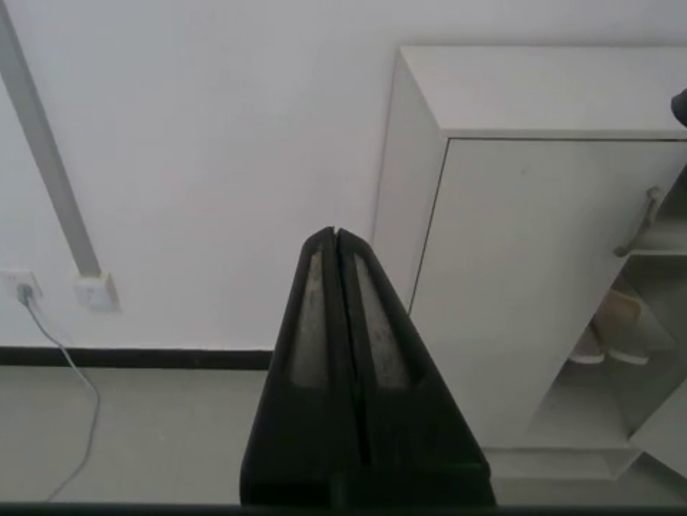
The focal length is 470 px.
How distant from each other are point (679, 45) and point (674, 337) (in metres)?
0.532

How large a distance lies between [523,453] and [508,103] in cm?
92.4

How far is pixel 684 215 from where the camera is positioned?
0.879 meters

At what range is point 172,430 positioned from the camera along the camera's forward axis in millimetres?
1152

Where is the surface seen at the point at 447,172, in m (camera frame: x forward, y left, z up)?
(0.555, -0.117, 0.098)

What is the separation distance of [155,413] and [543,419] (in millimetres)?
946

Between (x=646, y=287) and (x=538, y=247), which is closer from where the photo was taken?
(x=538, y=247)

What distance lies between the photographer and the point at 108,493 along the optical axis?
40.40 inches

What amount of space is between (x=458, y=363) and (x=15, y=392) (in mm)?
1168

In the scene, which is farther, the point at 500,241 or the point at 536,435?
the point at 536,435

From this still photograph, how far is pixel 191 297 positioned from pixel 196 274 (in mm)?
81

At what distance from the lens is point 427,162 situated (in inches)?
23.11

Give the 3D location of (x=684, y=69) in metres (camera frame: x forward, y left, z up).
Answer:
(0.731, -0.492, 0.273)

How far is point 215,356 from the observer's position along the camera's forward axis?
49.11 inches

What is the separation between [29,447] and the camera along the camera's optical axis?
108.2 cm

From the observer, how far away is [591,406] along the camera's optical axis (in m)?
1.131

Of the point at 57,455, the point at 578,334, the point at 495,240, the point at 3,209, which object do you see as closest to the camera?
the point at 495,240

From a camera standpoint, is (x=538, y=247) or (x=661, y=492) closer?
(x=538, y=247)

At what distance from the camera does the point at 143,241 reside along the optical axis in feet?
3.257

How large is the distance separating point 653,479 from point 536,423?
376mm

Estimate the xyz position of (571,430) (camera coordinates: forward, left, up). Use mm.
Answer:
(1084, -504, -385)

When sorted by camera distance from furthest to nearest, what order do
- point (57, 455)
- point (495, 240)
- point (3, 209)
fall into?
point (57, 455)
point (3, 209)
point (495, 240)

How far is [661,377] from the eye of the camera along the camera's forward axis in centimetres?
99.4
